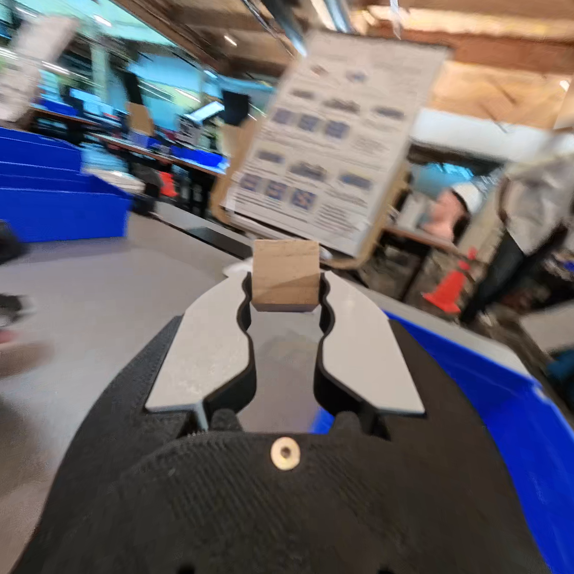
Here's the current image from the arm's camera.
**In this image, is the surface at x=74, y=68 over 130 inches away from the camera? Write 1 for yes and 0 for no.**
1

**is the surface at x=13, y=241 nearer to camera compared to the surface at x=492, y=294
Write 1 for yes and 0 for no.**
1

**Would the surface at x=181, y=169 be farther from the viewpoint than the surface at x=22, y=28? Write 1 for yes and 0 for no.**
1

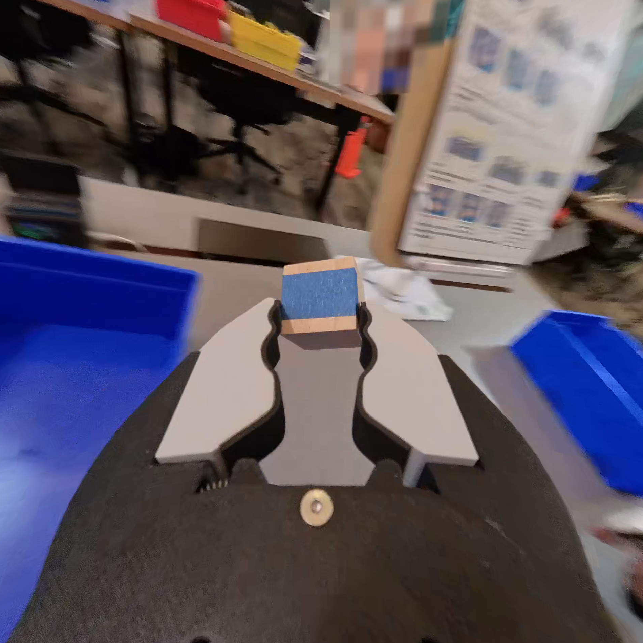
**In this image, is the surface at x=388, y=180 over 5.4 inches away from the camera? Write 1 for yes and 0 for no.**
1

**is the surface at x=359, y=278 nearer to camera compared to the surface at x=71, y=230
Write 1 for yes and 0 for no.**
1

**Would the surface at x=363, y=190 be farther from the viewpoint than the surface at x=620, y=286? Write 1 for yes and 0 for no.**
0

